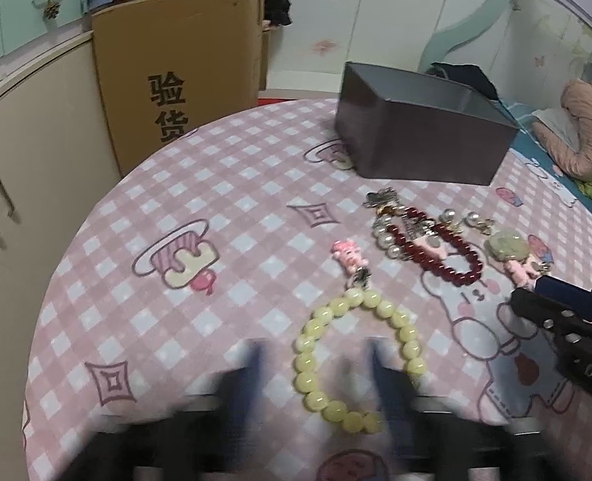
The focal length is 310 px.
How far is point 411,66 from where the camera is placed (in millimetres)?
1352

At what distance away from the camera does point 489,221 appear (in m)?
0.203

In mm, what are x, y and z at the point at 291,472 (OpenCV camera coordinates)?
(-4, 94, 100)

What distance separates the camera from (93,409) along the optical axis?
106 mm

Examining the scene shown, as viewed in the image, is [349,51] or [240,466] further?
[349,51]

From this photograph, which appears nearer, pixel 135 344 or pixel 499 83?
pixel 135 344

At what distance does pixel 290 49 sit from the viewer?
4.260 ft

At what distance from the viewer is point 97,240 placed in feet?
0.571

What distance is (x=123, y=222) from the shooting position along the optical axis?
186 mm

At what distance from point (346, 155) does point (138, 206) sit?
0.560 feet

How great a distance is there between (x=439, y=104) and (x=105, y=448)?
14.37 inches

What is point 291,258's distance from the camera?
0.577 feet

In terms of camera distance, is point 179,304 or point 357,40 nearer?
point 179,304

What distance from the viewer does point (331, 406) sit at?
0.119 metres

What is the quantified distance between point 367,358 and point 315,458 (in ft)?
0.178

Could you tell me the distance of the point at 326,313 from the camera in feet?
0.499

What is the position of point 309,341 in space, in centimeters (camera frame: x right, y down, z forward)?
(0.6, 4.8, 14.1)

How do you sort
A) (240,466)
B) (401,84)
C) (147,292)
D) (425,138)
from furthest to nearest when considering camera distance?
1. (401,84)
2. (425,138)
3. (147,292)
4. (240,466)

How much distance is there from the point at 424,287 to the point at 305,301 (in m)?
0.072

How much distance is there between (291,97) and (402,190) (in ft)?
3.629

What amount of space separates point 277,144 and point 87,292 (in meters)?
0.189

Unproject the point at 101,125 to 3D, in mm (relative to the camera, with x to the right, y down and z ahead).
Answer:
(-602, -366, 766)

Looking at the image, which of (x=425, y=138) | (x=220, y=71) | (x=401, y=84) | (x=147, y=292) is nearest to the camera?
(x=147, y=292)
